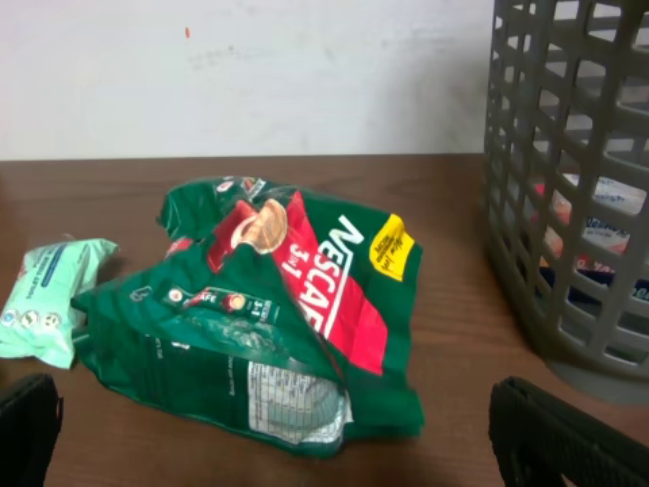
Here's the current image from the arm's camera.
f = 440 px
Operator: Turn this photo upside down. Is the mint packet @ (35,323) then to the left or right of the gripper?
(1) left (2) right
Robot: 2
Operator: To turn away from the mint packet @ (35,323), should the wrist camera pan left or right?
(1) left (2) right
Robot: 2
